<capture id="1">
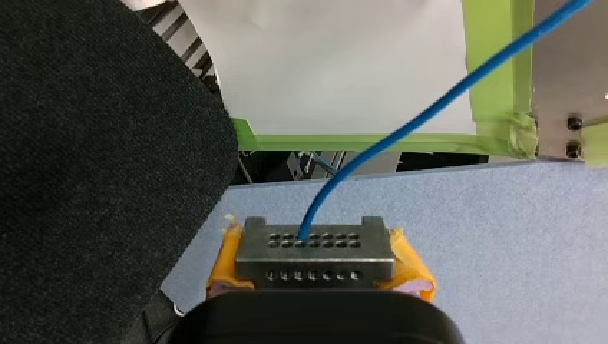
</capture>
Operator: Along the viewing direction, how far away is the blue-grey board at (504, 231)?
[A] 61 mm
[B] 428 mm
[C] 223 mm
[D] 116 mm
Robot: [B]
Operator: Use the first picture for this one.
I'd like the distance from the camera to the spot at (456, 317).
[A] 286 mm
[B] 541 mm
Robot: [B]
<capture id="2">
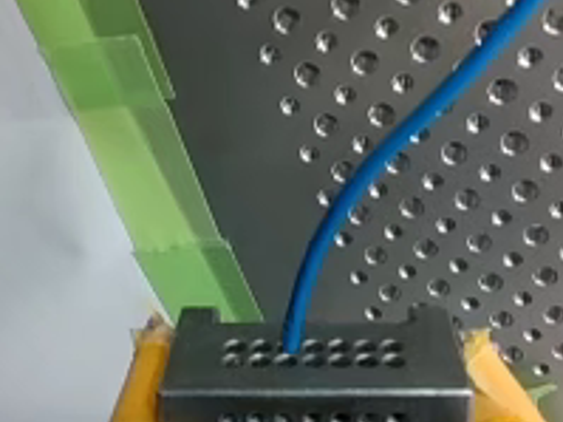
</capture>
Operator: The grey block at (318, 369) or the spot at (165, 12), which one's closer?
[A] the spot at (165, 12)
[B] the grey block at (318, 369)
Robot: [B]
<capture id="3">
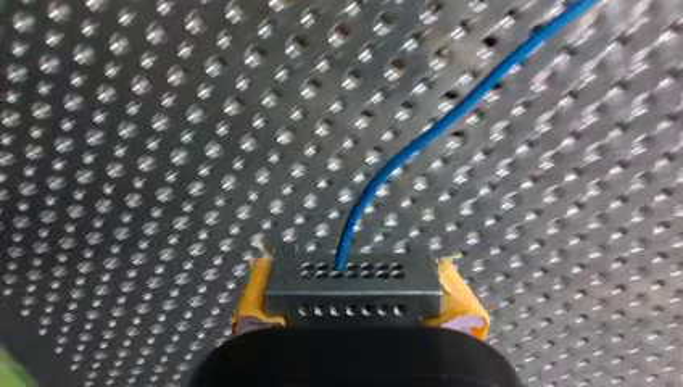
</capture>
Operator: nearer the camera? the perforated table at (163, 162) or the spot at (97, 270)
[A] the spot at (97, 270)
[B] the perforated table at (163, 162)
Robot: [B]
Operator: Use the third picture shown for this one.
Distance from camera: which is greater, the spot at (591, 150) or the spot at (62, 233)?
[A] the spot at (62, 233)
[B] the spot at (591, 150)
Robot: [A]
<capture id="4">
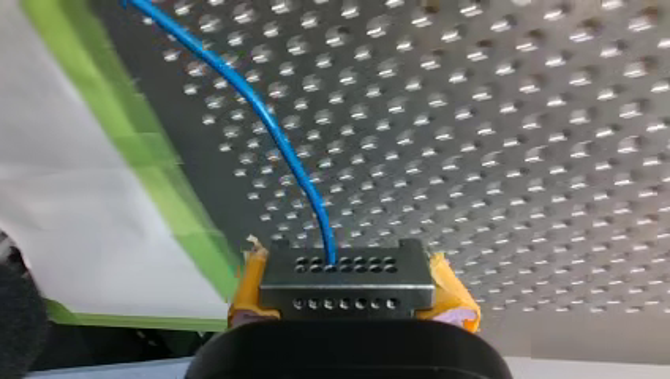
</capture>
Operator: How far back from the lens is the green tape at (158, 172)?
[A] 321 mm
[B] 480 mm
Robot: [A]
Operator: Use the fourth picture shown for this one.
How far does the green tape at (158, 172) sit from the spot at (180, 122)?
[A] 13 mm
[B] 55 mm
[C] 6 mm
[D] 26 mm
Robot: [B]
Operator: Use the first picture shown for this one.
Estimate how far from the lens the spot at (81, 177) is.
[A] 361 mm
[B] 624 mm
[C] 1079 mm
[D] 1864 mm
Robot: [A]
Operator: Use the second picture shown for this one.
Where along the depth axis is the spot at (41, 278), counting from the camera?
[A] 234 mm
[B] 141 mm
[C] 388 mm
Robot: [C]
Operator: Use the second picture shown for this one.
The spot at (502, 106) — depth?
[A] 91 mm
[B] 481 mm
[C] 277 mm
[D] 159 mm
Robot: [C]
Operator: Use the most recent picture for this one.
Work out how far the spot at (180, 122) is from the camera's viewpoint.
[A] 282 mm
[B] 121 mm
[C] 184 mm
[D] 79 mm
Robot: [A]
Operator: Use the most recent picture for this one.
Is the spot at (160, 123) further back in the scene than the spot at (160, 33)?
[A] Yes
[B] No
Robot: [A]
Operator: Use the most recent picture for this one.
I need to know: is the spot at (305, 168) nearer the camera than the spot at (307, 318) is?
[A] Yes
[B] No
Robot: [B]
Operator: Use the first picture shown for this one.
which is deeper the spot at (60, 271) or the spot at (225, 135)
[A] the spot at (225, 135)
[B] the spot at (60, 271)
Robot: [A]
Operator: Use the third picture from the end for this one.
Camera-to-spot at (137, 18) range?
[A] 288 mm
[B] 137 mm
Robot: [A]
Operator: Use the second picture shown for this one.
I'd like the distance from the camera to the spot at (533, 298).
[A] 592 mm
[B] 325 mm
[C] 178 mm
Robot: [B]
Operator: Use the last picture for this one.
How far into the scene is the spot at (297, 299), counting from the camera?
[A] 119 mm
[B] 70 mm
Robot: [A]
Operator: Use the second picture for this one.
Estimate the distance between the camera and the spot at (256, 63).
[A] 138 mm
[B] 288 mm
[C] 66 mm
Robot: [B]
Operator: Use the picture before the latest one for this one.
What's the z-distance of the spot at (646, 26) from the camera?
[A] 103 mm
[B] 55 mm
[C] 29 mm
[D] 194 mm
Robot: [D]
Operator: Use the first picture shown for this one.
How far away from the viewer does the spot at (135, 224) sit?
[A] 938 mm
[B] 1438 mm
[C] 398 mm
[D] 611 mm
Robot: [C]
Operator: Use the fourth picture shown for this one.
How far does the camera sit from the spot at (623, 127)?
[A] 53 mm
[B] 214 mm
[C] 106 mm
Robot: [B]
